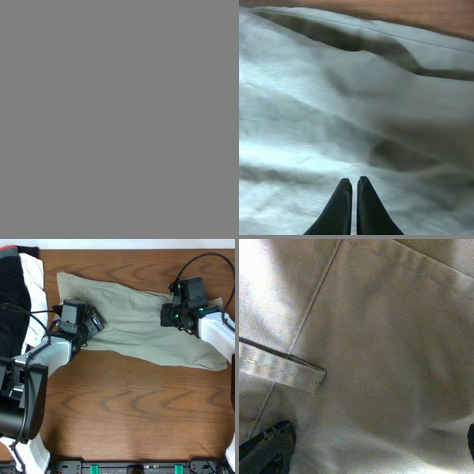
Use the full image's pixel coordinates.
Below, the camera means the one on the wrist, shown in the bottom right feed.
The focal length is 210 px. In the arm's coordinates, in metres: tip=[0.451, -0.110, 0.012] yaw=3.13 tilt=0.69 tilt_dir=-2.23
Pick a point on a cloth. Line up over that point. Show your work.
Cloth: pixel (420, 351)
Going straight down, the gripper lands at: (377, 430)
Gap right in the image ≈ 0.019 m
Gap up in the image ≈ 0.036 m
Image right, in the arm's axes = (cos(yaw), sin(yaw)) = (cos(3.13), sin(3.13)) = (-1.000, 0.012)
Image up, in the arm's axes = (-sin(yaw), cos(yaw)) = (-0.012, -1.000)
Move = gap right · image right + gap up · image up = 0.019 · (-1.000, 0.012) + 0.036 · (-0.012, -1.000) = (-0.019, -0.036) m
New position = tip + move = (0.451, -0.110) + (-0.019, -0.036) = (0.432, -0.146) m
Length of the move = √((-0.019)² + (-0.036)²) = 0.041 m
Already lined up (within 0.02 m)? 0.041 ≥ 0.02, so no
